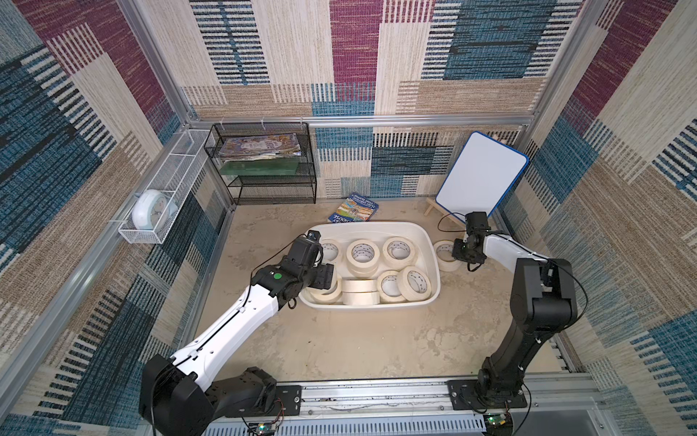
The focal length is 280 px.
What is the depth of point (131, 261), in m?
0.710
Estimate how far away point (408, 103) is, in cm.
94.2
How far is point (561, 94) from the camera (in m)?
0.873
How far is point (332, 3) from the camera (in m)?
0.718
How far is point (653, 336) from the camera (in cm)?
61.2
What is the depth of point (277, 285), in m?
0.537
